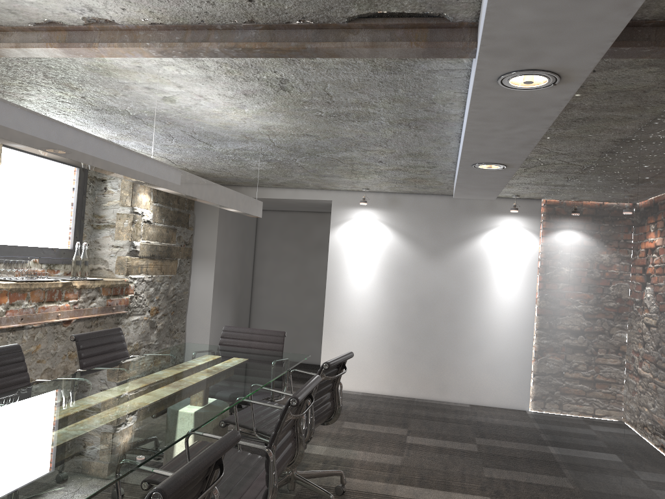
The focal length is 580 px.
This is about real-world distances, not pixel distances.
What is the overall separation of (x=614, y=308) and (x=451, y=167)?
1.70 metres

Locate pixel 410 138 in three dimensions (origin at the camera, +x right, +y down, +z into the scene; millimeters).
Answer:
(480, -689, 3564)

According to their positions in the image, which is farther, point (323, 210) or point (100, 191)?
point (323, 210)

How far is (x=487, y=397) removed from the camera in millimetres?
5901

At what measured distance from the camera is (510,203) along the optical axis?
5934 mm

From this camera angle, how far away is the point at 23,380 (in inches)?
110

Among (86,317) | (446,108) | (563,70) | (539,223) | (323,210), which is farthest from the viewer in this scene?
(323,210)

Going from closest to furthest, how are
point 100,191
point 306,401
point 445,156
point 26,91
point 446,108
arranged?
point 306,401
point 446,108
point 26,91
point 445,156
point 100,191

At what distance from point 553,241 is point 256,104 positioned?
322 cm

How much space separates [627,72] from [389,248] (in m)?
4.03

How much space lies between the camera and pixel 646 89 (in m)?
2.40

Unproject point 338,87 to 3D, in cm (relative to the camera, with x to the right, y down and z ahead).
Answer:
(3, -75, 265)

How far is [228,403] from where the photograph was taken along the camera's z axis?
247cm

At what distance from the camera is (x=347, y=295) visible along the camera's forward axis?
621 cm

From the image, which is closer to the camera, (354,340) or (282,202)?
(354,340)

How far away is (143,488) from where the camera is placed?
2189 millimetres

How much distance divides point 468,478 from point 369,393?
240cm

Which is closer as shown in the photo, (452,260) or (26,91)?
(26,91)

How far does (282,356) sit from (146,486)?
1.67 metres

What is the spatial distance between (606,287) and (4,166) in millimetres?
4179

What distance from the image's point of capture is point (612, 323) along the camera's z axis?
10.6 ft

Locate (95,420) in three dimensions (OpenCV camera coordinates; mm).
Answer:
(-863, 622, 2100)

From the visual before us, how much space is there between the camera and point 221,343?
414 centimetres
